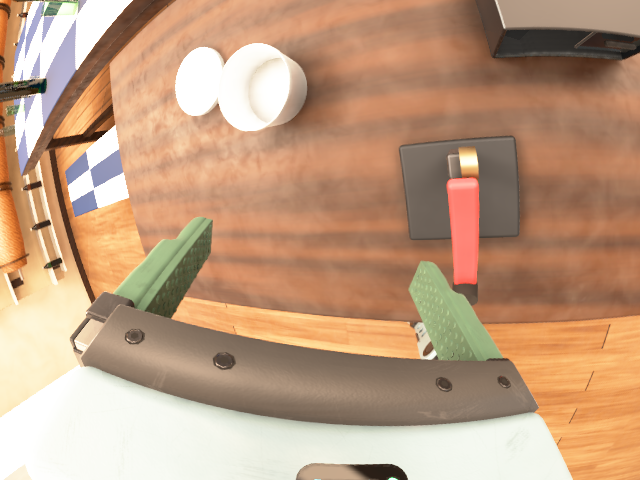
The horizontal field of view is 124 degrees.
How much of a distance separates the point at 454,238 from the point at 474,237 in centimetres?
1.6

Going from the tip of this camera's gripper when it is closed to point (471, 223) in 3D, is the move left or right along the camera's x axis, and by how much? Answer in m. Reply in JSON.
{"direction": "right", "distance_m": 0.113}

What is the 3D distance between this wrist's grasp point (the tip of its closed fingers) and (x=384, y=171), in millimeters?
214

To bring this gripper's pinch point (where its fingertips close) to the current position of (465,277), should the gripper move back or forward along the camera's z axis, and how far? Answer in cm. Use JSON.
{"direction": "forward", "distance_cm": 9.4}

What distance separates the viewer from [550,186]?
0.818 feet

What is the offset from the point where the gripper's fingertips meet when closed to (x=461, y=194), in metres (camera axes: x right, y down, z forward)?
(0.096, -0.039, 0.028)

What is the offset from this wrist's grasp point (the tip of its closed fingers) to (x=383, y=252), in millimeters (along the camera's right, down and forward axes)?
(81, 7, 213)

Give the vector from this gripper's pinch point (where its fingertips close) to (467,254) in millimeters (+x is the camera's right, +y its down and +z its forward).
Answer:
(123, 3, 70)

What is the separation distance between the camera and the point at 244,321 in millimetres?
1765

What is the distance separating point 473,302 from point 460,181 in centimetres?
13.5

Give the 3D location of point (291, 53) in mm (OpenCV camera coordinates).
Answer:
(-37, -240, 327)

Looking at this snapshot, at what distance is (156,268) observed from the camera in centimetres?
9.4

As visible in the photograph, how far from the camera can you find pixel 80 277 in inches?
121.29

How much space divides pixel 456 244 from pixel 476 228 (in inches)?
0.94

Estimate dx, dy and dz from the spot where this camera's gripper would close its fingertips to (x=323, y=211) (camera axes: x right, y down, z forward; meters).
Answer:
(0.006, -0.046, 0.231)

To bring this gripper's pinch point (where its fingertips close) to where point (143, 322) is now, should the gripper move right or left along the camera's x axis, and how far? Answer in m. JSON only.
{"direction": "left", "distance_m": 0.038}

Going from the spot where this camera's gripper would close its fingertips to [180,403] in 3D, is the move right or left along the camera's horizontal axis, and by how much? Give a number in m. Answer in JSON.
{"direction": "left", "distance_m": 0.023}

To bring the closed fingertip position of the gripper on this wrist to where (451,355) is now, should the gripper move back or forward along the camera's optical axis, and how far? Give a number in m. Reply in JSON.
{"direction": "back", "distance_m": 0.048}

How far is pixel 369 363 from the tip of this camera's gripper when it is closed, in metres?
0.09

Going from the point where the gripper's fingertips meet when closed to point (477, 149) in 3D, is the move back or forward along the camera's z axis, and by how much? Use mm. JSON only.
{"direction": "forward", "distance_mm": 111}
